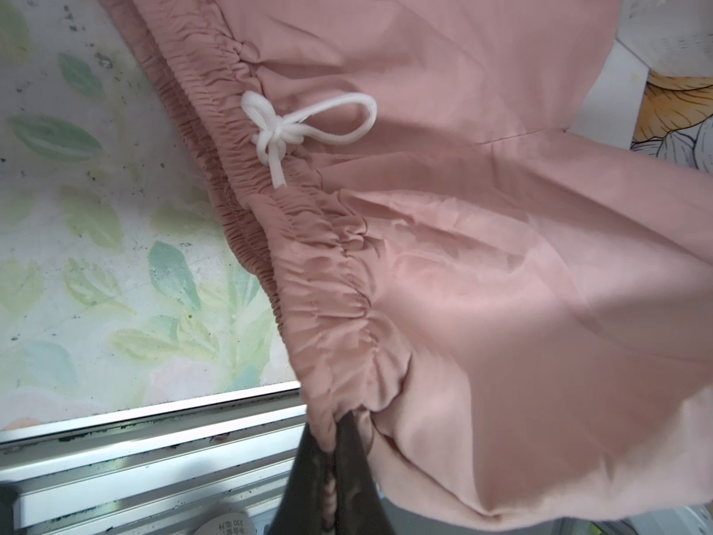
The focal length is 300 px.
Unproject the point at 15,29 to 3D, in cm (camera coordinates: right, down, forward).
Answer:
(-16.2, -10.6, 12.5)

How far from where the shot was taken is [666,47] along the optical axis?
0.44 metres

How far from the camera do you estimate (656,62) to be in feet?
1.61

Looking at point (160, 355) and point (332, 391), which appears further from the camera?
point (160, 355)

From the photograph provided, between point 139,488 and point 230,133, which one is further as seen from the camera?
point 139,488

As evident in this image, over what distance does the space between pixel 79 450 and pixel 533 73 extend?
447mm

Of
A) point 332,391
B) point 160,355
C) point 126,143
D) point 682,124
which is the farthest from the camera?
point 682,124

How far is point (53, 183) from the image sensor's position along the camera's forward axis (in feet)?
0.47

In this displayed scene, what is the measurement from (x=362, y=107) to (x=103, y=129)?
0.478 ft

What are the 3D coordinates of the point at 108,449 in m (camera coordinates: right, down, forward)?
(-0.161, 0.110, 0.184)

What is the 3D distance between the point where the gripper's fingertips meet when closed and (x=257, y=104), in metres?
0.13

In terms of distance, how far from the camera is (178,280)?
18.6 cm

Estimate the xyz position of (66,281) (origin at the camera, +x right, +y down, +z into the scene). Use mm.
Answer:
(-162, 7, 154)

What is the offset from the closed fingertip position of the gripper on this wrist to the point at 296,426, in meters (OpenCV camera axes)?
(-0.044, 0.080, 0.165)

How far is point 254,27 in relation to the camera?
0.16 meters

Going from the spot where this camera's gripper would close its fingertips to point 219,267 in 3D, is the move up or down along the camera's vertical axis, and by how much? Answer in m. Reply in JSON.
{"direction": "up", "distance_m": 0.048}

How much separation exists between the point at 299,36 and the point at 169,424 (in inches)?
9.94

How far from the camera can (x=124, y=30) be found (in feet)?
0.48

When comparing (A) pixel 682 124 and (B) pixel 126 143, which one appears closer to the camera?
(B) pixel 126 143

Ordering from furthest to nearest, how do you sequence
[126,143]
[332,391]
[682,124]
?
[682,124] → [126,143] → [332,391]

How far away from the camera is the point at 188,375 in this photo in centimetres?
20.1

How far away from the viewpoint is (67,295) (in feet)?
0.51

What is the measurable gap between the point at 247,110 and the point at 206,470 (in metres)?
0.24

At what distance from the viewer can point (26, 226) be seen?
0.14m

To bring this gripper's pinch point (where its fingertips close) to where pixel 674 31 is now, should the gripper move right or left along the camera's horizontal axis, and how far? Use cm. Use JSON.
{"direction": "right", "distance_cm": 40.5}

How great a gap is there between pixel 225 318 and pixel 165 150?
109 millimetres

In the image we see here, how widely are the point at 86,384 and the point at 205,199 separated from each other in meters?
0.13
